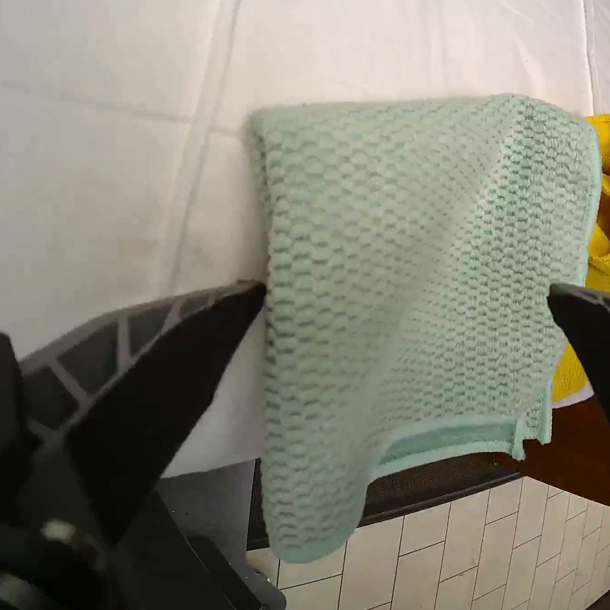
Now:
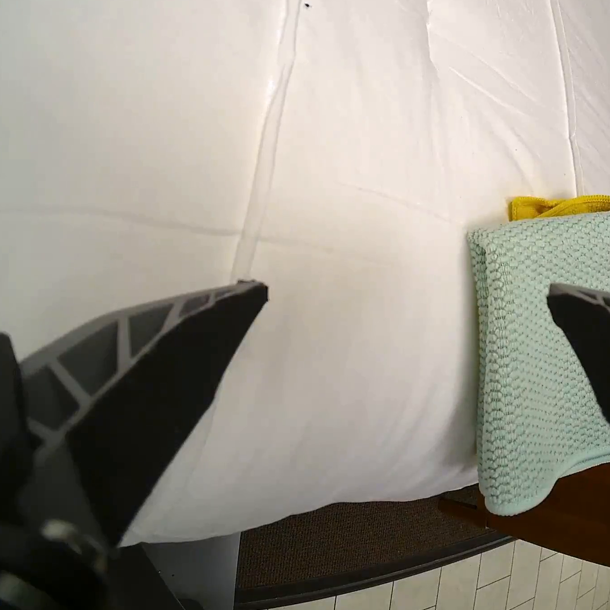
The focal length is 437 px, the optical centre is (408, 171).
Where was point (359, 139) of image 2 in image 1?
[340, 27]
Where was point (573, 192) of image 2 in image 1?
[590, 111]
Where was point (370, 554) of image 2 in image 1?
[380, 488]
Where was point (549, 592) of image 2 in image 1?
[554, 529]
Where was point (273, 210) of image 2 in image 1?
[229, 95]
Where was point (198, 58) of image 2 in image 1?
out of view
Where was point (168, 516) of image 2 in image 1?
hidden
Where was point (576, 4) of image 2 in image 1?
out of view
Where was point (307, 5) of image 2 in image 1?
out of view
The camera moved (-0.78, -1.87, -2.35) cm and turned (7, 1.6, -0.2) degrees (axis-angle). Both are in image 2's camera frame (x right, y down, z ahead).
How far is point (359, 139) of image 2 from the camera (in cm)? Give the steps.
In image 1: (340, 27)
Lens distortion: small
Corrected for the turn = (340, 27) rotated by (-7, -1.6, 0.2) degrees = (330, 83)
Shift in y = 83 - 139 = -56 px
Pixels from centre = 83 - 171 = -88 px
Depth = (focal length * move down - pixels from centre * move ahead) / shift = (437 * (-1.87) - (-88) * (-2.35)) / (-56) = (-817.19 - 206.8) / (-56) = -1023.99 / (-56) = 18.3 cm
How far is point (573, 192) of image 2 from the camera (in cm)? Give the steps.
In image 1: (590, 111)
Lens distortion: small
Corrected for the turn = (590, 111) rotated by (-7, -1.6, 0.2) degrees = (574, 166)
Shift in y = 166 - 192 = -26 px
Pixels from centre = 166 - 171 = -5 px
Depth = (focal length * move down - pixels from centre * move ahead) / shift = (437 * (-1.87) - (-5) * (-2.35)) / (-26) = (-817.19 - 11.75) / (-26) = -828.94 / (-26) = 31.9 cm
